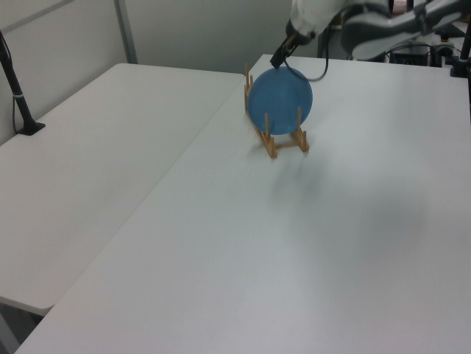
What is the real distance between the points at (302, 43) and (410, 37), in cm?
25.6
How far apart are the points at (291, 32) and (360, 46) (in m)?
0.206
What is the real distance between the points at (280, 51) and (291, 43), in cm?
3.2
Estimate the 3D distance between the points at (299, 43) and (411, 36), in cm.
26.7
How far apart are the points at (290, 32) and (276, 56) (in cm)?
6.9
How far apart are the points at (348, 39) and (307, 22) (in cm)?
11.0
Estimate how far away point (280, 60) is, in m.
1.099
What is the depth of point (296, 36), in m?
1.047
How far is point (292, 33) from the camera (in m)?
1.048
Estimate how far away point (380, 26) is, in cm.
88.3
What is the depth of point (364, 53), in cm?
91.9
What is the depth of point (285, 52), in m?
1.077
